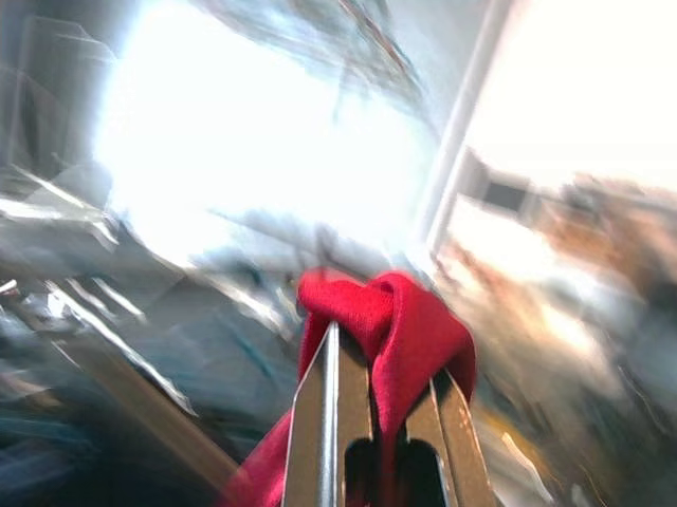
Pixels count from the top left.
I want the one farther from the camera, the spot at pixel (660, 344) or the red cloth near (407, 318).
spot at pixel (660, 344)

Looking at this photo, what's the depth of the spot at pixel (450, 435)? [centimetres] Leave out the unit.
7

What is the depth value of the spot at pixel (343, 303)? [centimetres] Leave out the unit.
9

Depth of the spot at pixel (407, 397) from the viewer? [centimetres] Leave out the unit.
7

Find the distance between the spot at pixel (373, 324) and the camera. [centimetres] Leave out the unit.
8

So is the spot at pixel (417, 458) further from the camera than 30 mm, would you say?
yes

